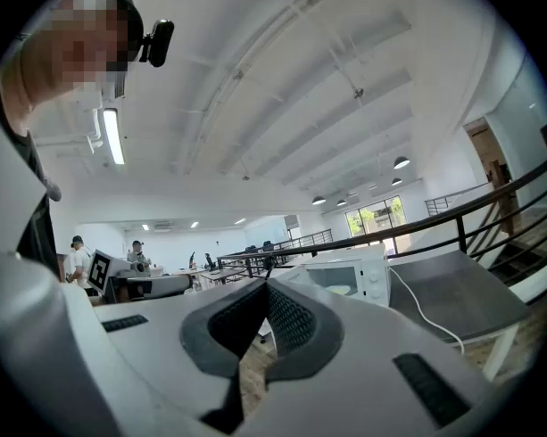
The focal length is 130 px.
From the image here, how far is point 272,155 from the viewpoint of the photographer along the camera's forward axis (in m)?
4.181

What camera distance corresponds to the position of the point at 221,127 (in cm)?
255.5

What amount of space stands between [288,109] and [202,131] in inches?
70.21

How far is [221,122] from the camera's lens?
2406 millimetres

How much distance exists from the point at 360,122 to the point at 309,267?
449.6 centimetres

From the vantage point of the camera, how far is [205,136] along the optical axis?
2340 mm

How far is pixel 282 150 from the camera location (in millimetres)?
4017

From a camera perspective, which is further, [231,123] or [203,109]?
[231,123]

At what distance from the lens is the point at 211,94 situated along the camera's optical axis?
1596mm

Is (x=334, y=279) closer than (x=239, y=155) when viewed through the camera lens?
Yes

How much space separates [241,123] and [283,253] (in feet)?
9.386

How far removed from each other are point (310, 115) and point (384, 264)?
363.4 cm

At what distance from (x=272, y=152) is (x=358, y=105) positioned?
8.982 ft

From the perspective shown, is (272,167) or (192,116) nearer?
(192,116)

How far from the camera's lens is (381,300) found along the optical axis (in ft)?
1.472

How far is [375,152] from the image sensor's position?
4248mm

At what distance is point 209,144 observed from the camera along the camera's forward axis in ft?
9.465

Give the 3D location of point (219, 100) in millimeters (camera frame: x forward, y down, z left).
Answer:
(1689, -1960, 873)

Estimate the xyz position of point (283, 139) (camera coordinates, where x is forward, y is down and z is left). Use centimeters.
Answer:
(352.3, -226.6, -29.5)

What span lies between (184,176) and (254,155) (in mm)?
2258

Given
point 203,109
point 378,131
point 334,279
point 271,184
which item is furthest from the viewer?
point 271,184

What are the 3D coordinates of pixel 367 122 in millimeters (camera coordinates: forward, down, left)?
(3028, -2816, -2814)

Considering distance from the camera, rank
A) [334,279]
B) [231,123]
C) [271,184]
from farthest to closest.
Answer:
1. [271,184]
2. [231,123]
3. [334,279]
